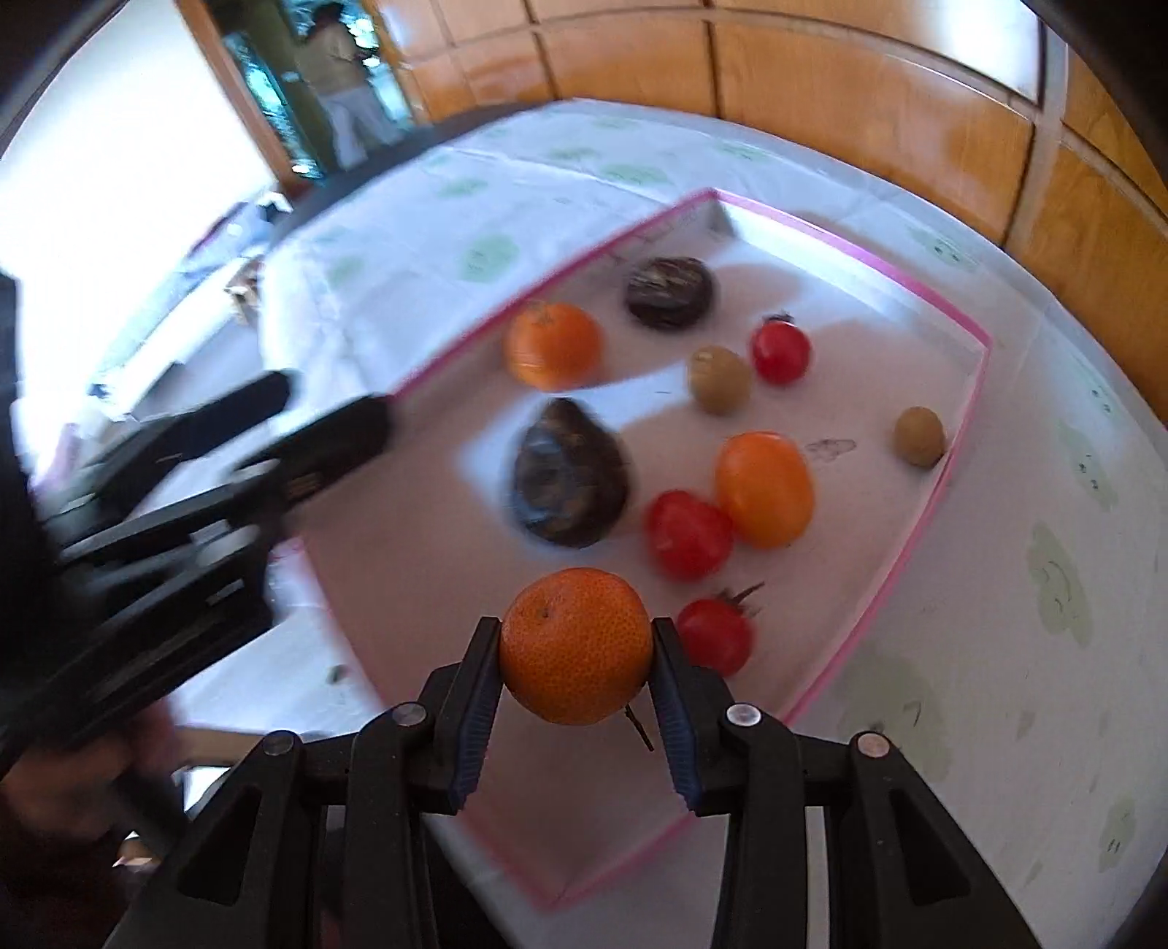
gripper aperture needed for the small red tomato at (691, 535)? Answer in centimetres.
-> 3.0 cm
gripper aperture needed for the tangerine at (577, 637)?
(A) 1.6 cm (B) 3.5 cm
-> B
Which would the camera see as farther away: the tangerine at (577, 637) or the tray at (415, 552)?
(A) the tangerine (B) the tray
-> B
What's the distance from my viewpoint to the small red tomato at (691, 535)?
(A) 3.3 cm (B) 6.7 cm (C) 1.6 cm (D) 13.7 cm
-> D
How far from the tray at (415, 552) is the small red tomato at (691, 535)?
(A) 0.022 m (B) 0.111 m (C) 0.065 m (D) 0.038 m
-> B
